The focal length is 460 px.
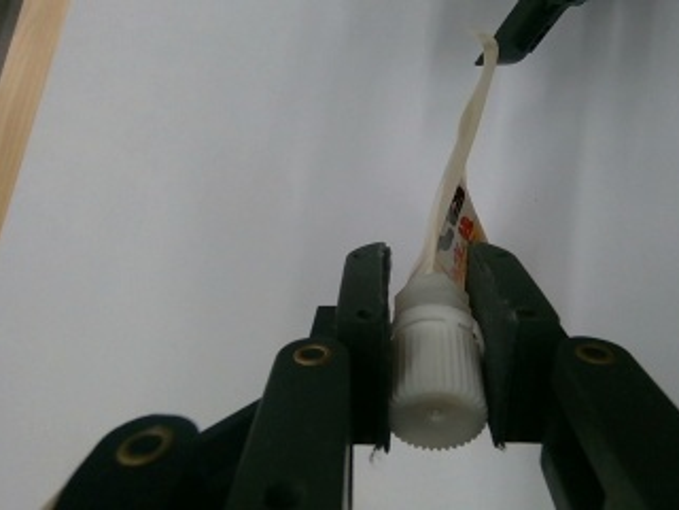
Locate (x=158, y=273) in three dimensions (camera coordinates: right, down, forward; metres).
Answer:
(-0.122, 0.012, 0.325)

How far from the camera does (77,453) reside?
1.058 feet

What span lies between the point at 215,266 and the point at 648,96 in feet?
0.901

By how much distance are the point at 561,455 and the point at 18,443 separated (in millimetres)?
389

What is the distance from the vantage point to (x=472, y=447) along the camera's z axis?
23.6 cm

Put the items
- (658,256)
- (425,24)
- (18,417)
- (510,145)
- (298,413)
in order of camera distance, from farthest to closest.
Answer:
(18,417)
(425,24)
(510,145)
(658,256)
(298,413)

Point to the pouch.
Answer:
(459, 207)

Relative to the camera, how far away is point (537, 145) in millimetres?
250

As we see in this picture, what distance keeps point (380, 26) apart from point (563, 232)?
0.578 feet

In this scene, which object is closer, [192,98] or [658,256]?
[658,256]

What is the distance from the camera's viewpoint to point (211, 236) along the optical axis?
0.315 meters

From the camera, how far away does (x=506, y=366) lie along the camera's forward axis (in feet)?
0.252

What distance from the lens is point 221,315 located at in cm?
30.2

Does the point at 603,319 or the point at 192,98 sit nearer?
the point at 603,319

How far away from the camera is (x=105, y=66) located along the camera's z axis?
37.6cm

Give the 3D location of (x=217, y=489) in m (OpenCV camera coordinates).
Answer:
(-0.016, 0.032, 0.064)

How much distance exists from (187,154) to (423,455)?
25.0cm

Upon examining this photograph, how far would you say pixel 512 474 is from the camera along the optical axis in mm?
227
